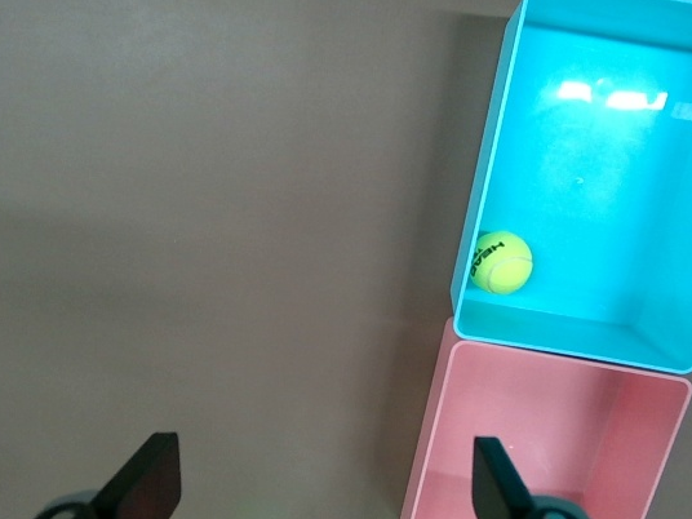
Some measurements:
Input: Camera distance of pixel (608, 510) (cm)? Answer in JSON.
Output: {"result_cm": 55.2}
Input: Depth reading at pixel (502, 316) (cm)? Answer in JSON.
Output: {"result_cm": 53.3}
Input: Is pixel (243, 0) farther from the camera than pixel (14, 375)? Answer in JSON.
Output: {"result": false}
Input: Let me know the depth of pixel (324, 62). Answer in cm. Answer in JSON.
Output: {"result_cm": 51.8}
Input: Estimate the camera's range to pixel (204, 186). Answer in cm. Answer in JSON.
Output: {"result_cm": 55.6}
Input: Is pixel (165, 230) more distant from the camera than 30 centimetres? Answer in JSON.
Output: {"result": true}
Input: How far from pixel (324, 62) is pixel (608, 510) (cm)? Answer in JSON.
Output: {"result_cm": 58.8}
